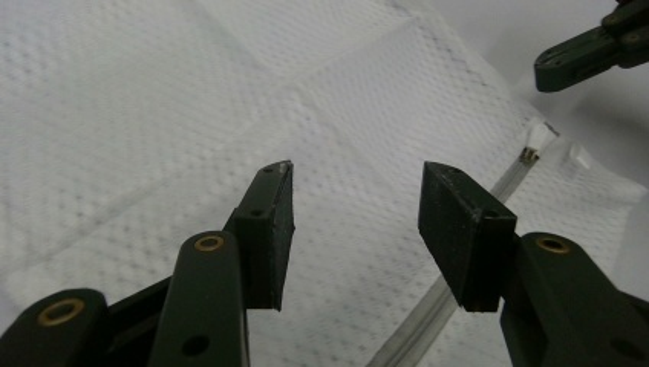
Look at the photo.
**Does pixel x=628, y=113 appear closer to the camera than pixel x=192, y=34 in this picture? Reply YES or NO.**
NO

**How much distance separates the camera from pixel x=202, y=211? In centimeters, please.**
14.8

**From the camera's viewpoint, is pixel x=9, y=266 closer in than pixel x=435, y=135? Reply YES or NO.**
YES

